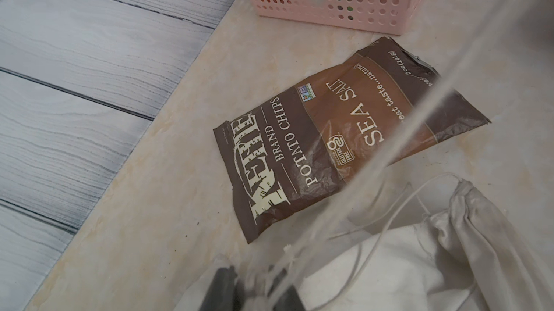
What's the spacing between the jaw tips and the brown chip packet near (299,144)? Give it in cm.
around 19 centimetres

